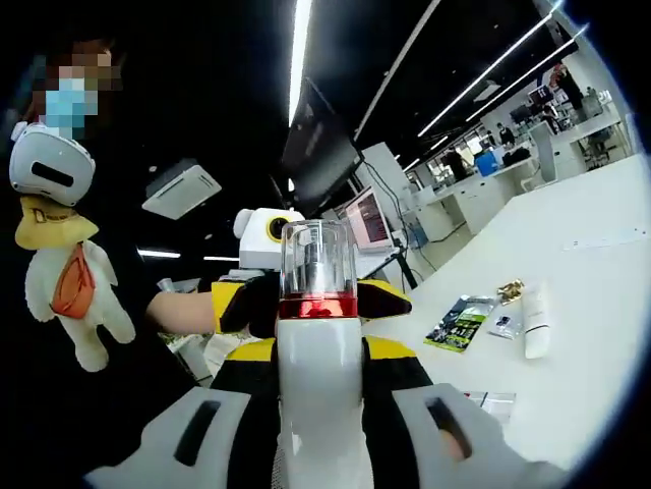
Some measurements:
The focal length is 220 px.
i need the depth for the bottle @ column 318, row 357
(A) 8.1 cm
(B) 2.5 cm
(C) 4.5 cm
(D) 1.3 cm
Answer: A
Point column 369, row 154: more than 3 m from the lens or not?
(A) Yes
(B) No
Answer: A
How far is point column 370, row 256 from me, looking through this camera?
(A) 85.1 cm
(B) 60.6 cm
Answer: A
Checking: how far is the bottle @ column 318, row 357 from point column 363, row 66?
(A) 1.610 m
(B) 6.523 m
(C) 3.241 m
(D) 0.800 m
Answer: C
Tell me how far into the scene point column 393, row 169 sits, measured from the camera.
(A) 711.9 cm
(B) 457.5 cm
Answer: B
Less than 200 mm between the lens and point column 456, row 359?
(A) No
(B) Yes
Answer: A
